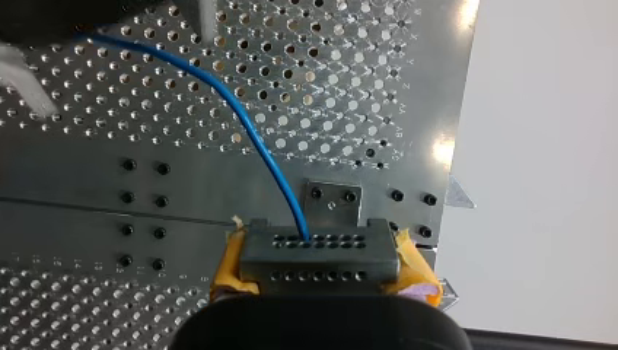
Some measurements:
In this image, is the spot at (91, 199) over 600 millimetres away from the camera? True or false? False
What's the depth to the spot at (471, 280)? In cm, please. About 44.0 centimetres from the camera.
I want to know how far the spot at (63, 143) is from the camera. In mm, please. I'd say 395 millimetres.
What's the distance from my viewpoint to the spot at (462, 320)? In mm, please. About 457 millimetres from the camera.
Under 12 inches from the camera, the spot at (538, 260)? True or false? False
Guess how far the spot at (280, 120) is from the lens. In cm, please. I'd estimate 38.5 centimetres.
